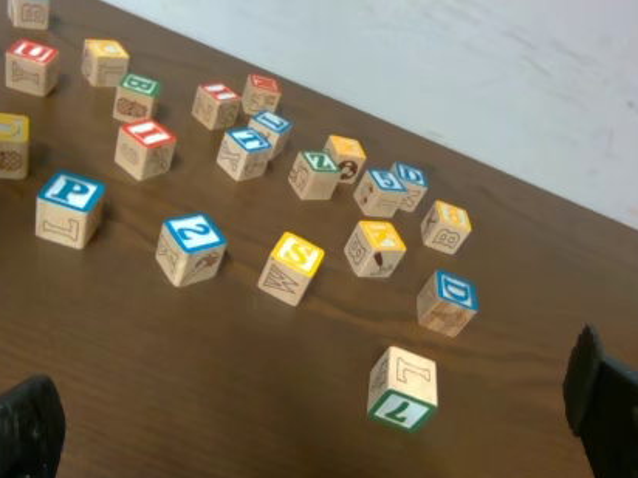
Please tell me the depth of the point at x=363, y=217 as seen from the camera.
43.8 centimeters.
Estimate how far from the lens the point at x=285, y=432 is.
26.4 centimeters.
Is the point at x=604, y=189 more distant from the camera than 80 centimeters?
No.
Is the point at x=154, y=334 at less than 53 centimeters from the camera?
Yes.
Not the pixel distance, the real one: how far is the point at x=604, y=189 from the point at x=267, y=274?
48.9 centimeters.
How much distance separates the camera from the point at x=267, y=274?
32.4 centimeters.
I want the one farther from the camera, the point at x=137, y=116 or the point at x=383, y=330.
The point at x=137, y=116.
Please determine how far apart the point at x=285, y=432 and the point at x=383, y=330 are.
10.9 centimeters.
